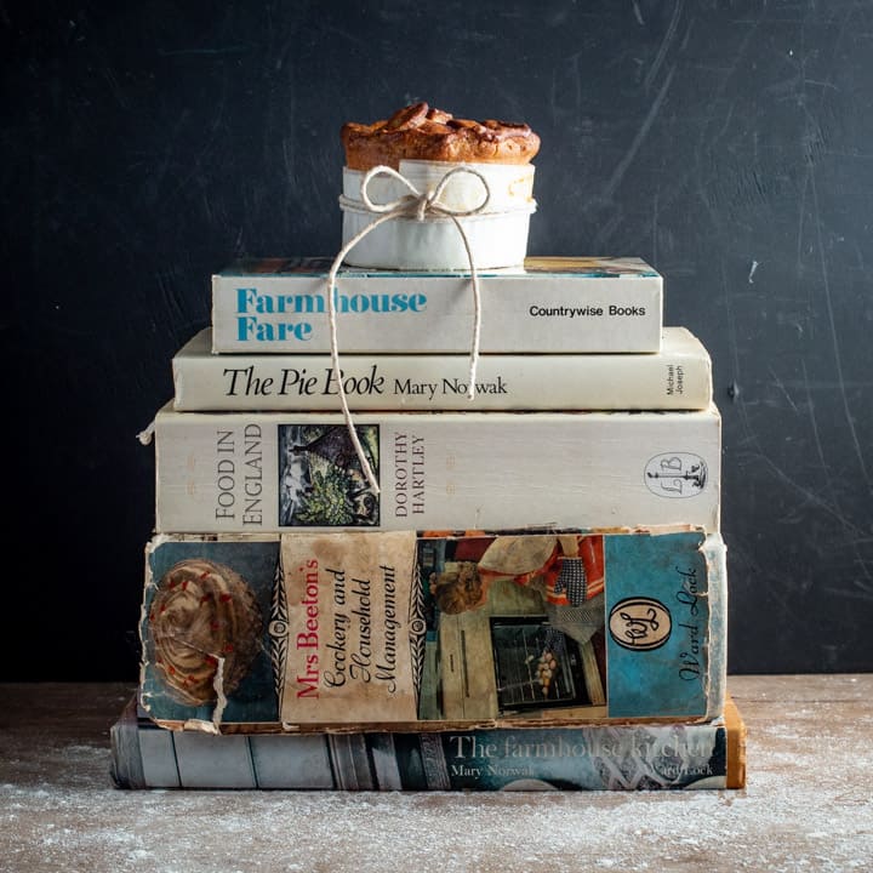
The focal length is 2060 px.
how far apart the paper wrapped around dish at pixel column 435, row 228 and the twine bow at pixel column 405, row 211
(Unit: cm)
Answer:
Approximately 1.5 cm.
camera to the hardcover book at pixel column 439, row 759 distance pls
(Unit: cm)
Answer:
Approximately 82.0 cm.
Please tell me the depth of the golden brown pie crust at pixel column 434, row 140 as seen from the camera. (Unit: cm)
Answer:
Approximately 81.0 cm.
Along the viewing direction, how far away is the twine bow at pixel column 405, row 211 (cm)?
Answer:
Approximately 81.3 cm.
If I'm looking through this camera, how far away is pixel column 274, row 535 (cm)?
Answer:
Approximately 81.0 cm.
